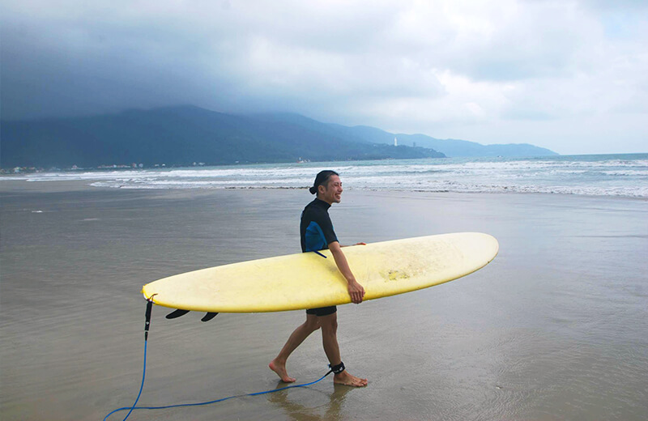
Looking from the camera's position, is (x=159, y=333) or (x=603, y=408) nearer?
(x=603, y=408)

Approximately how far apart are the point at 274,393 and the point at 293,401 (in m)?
0.15

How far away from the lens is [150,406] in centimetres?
246

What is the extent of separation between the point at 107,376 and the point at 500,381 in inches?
95.1

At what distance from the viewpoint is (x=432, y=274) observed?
3.15 m

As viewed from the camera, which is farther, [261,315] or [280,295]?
[261,315]

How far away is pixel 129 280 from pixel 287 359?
2923mm

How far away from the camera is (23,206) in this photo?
14266 millimetres

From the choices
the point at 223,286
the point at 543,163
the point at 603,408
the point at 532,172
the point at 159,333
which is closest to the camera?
the point at 603,408

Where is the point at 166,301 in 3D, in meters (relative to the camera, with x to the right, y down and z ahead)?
(-0.91, 0.53, 2.58)

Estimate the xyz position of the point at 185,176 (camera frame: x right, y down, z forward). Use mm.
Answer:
(-11766, -2864, 37969)

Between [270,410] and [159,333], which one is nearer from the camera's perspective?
[270,410]

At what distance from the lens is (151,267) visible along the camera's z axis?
558 centimetres

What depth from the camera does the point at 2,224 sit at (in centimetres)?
991

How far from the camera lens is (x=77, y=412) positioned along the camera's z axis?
2406 millimetres

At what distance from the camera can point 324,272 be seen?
2.79 m

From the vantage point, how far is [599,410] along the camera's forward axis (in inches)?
90.6

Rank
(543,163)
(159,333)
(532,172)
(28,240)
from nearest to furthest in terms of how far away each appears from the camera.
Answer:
(159,333) → (28,240) → (532,172) → (543,163)

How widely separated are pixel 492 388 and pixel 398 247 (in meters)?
1.17

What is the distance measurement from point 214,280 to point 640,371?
2.67m

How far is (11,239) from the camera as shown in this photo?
25.9ft

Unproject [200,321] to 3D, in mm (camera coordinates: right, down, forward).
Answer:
(-1033, 931, 3727)

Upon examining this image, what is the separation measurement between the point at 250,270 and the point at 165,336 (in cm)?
102
